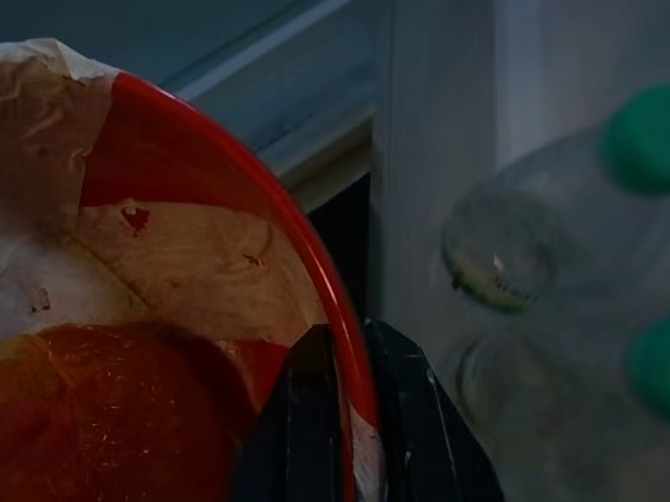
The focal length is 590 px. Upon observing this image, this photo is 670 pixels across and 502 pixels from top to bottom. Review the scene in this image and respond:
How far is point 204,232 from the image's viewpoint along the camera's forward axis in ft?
0.419

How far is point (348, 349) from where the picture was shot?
0.079 meters

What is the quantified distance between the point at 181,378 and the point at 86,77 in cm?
6.9

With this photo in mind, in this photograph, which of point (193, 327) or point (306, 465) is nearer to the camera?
point (306, 465)

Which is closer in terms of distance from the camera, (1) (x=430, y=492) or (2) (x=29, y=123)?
(1) (x=430, y=492)

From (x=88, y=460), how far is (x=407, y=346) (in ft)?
0.242

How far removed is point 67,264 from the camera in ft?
0.451

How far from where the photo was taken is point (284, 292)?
123 millimetres

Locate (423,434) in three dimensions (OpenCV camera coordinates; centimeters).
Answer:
(1.1, 2.3, 7.2)

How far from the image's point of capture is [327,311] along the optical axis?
0.082 metres

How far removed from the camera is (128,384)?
0.123m

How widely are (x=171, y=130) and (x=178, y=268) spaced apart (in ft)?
0.172

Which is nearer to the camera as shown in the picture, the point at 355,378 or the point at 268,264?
the point at 355,378

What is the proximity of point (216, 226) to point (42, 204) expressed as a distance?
38 millimetres

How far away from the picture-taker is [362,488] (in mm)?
72

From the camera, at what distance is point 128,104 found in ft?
0.295

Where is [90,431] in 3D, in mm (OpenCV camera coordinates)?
(-50, 37, 118)

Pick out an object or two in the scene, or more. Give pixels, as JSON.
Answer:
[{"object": "red bowl", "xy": [161, 174]}]
